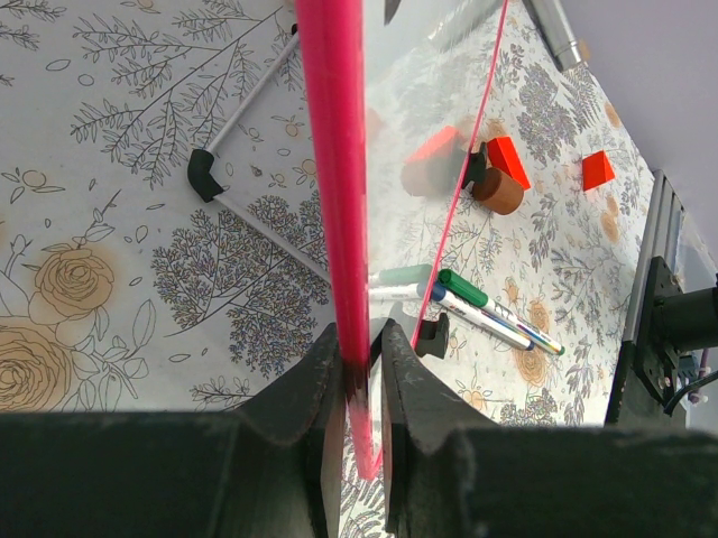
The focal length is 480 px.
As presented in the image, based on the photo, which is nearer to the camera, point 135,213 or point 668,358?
point 135,213

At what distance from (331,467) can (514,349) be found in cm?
29.0

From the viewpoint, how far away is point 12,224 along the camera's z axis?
18.3 cm

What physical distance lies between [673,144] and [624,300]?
0.343 m

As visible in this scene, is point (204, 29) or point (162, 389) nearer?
point (162, 389)

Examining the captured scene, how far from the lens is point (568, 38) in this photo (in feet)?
1.893

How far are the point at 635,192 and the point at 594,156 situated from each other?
0.463 feet

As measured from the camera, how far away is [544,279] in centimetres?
41.5

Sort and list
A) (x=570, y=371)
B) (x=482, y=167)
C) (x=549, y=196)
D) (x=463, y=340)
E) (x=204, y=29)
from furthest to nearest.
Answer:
(x=549, y=196), (x=570, y=371), (x=482, y=167), (x=463, y=340), (x=204, y=29)

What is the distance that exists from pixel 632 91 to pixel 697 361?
38.5 centimetres

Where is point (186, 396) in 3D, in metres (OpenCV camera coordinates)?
(-0.073, 0.054, 0.203)

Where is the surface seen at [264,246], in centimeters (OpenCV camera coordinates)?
(-4.9, -1.2, 24.9)

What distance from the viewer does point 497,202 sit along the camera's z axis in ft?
1.233

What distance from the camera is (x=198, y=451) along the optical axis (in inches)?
1.32

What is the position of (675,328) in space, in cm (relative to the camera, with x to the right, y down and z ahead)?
(34.1, 6.4, 50.7)

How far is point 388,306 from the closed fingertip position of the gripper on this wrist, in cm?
1.6

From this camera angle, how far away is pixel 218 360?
0.216m

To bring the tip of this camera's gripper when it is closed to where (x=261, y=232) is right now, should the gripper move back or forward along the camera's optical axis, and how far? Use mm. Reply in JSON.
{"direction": "forward", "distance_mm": 93}

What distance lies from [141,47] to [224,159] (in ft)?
0.217

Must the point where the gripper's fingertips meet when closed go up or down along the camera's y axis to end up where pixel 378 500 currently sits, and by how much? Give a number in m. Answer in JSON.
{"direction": "down", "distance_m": 0.098}

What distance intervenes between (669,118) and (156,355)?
0.761 metres

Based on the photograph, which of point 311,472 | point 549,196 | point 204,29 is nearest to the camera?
point 311,472

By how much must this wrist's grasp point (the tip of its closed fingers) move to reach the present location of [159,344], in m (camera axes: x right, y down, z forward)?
(-0.084, 0.011, 0.054)

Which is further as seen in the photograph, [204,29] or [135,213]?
[204,29]

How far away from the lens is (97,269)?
197 millimetres

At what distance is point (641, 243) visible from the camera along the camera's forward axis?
1.937 feet

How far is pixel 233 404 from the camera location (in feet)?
0.704
